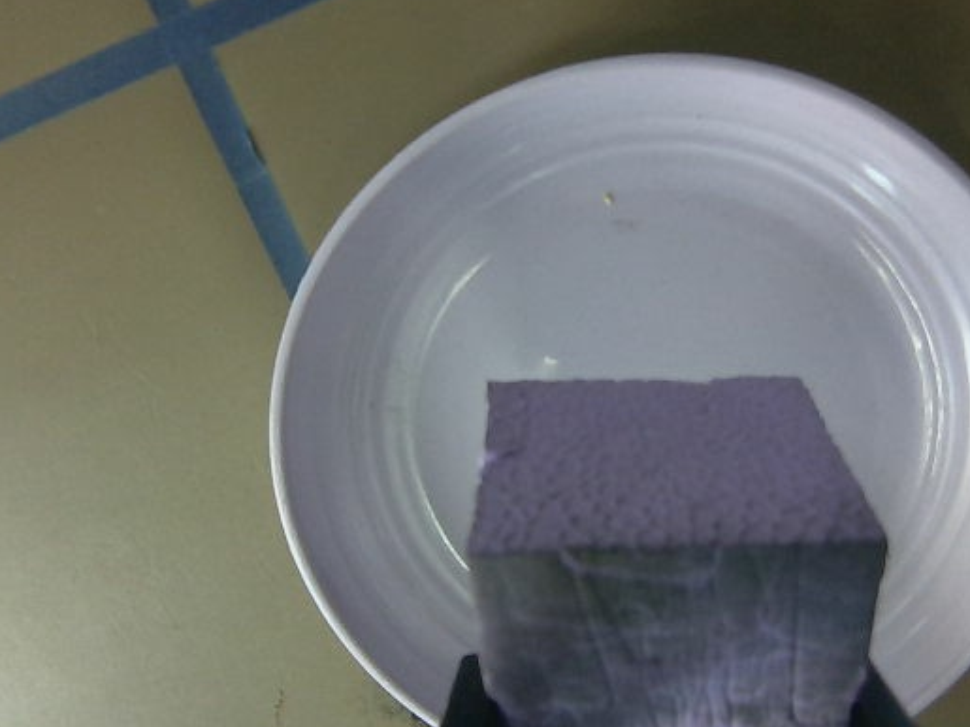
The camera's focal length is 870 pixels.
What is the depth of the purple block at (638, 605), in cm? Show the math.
True size ≈ 5.5 cm
Opposite edges: (477, 605), (874, 605)
Apparent size = 874 - 477 = 397 px
Depth = focal length * true size / apparent size = 870 * 5.5 / 397 = 12.1 cm
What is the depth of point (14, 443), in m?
0.253
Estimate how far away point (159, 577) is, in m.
0.265
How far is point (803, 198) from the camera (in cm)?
21.9
